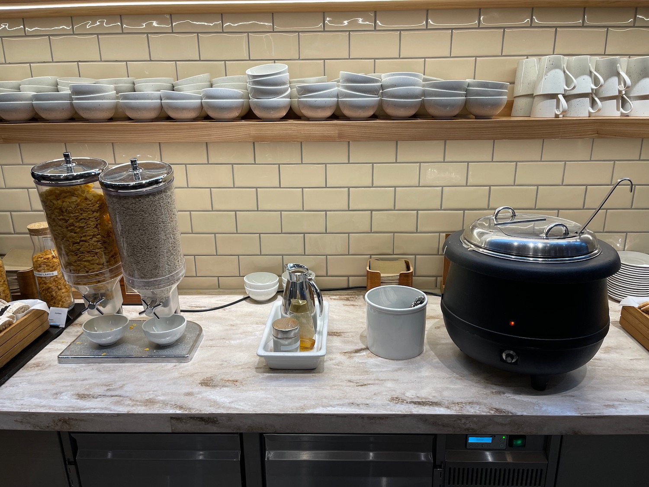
### distance from the cereal dispenser at (81, 228) to the metal base plate at (133, 349)? Report lengths in cm. Roughly is fine. Just the number.
34

### Judging from the image, how far is the white bowl at (105, 328) from the spot at pixel (355, 201)? Report lengths in cm. Roughly is fine. Just the number.
81

### distance from camera to the metal base plate? Report lengths in cm. Roughly is fine. Just the number.
164

### Between the spot at pixel (541, 153) and the white rectangular tray at (294, 356), which is further from where the shot was taken?
spot at pixel (541, 153)

### From this vantage point, how far off is the white bowl at (105, 328)? Report lengths in cm. Roughly is fine. Just the number.
168

### distance camera the cereal dispenser at (81, 228)
Report lengths in cm. Roughly is fine. Just the number.
153

